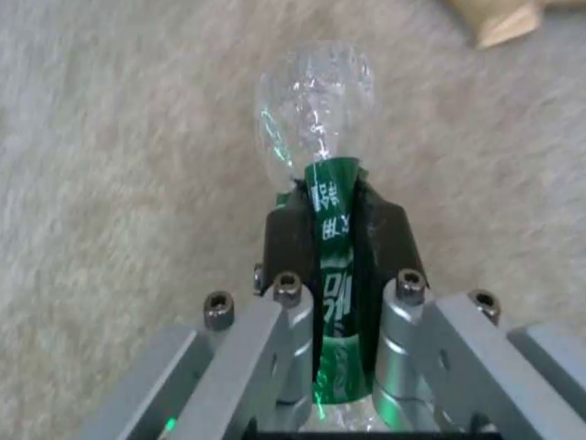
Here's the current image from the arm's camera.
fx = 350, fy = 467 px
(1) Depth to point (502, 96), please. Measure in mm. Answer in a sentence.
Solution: The camera is separated from point (502, 96) by 238 mm.
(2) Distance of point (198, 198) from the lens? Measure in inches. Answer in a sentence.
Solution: The camera is separated from point (198, 198) by 9.4 in.
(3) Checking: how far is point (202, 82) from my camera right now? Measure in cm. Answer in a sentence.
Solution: The camera sees point (202, 82) at a depth of 24.9 cm.
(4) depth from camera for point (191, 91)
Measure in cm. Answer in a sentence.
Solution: Point (191, 91) lies at roughly 24.8 cm from the camera.
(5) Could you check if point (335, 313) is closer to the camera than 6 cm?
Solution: nope
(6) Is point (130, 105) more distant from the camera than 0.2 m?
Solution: yep
